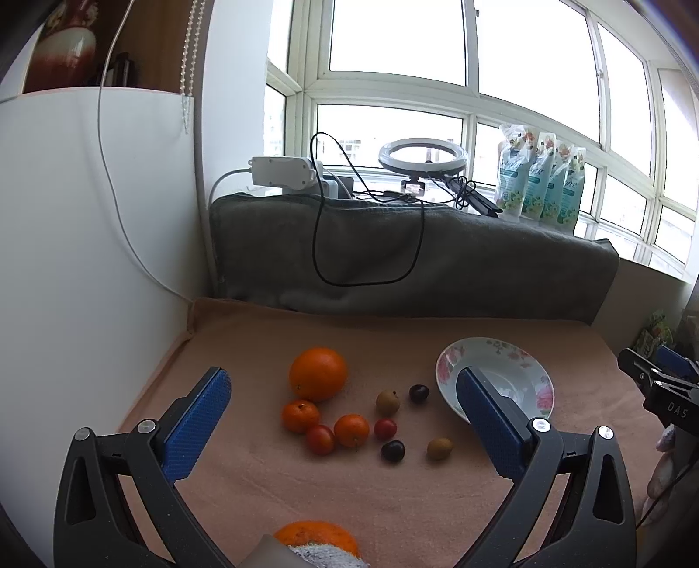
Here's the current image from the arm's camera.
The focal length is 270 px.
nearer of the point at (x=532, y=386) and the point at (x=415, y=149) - The point at (x=532, y=386)
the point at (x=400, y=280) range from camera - 40 centimeters
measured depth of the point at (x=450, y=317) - 44 centimeters
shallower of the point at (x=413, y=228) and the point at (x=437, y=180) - The point at (x=413, y=228)
